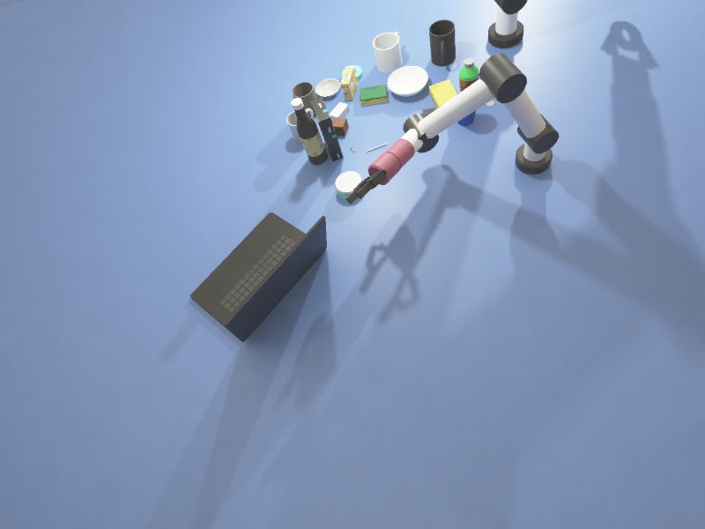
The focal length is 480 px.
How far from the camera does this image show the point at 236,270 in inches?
53.66

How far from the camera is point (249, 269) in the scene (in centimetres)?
135.5

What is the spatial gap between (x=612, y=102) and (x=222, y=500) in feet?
4.861

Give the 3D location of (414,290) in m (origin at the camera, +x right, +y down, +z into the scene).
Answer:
(0.159, 0.067, 1.231)

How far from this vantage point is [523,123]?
1167 mm

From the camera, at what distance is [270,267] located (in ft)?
4.402

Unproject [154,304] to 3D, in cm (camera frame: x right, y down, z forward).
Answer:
(-56.9, 11.5, 137.9)

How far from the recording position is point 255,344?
125.0cm

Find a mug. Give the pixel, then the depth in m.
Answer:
[442, 43], 1.520 m

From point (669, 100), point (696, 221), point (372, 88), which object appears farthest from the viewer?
point (372, 88)

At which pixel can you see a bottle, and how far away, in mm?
(309,134), 1399 mm

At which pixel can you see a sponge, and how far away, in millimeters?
(373, 95), 1574 millimeters

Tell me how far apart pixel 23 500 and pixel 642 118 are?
190.3cm

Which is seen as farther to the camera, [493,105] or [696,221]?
[493,105]

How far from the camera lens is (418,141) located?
1.275m

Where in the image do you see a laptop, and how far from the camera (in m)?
[255,268], 1.352 m

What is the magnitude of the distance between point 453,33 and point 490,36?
0.501 ft

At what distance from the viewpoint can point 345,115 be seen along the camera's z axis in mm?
1589

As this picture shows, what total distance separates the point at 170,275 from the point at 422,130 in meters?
0.834

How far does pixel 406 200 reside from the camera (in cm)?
137.4

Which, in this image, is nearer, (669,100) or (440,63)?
(669,100)
